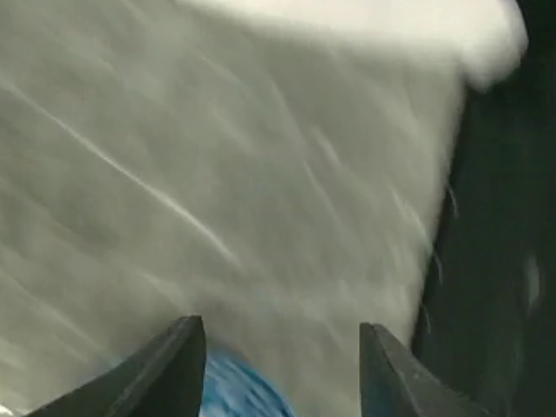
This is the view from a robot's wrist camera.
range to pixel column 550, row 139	16.3 inches
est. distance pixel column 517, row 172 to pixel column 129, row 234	9.2 inches
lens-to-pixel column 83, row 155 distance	13.5 inches
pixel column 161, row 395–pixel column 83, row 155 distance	10.1 inches
